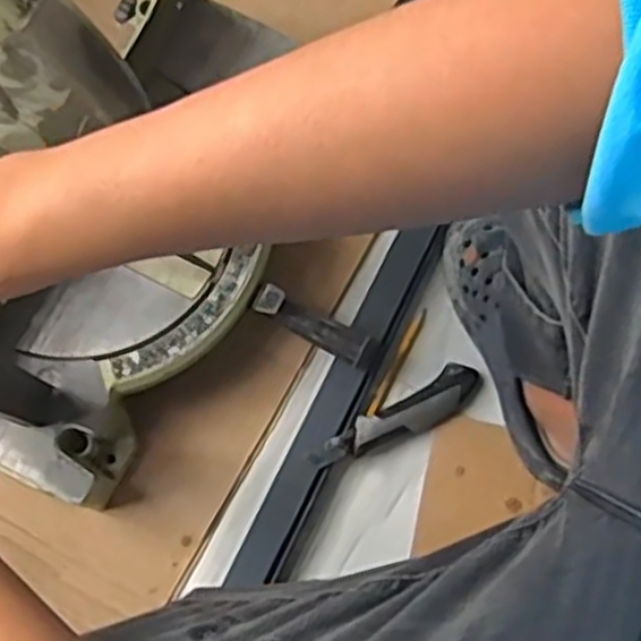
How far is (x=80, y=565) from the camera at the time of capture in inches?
30.52

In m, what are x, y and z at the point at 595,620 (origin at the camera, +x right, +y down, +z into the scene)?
(0.133, 0.145, 0.418)

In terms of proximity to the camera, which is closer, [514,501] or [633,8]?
[633,8]

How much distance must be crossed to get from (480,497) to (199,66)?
18.88 inches

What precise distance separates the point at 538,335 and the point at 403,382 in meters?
0.179

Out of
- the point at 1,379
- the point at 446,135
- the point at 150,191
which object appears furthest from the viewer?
the point at 1,379

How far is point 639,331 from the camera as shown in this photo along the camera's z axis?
44.3cm

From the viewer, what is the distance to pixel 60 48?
435 millimetres

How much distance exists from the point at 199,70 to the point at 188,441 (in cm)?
34.7

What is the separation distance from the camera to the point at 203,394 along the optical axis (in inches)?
31.48

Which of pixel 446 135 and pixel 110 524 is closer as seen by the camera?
pixel 446 135

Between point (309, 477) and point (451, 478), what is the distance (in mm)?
132

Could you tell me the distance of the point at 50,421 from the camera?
28.73 inches

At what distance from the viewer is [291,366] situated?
32.35 inches

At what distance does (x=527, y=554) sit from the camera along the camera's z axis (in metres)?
0.446

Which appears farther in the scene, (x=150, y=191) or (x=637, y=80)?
(x=150, y=191)

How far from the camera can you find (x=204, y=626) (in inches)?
16.74

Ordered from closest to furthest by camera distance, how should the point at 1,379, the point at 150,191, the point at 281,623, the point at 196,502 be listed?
the point at 150,191
the point at 281,623
the point at 1,379
the point at 196,502

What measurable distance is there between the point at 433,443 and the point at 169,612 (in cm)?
40.3

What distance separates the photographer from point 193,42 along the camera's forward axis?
825mm

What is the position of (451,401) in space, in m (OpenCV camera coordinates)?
(0.120, 0.074, 0.796)

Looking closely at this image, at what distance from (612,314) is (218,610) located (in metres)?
0.257

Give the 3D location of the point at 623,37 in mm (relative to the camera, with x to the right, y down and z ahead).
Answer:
(82, -77, 240)
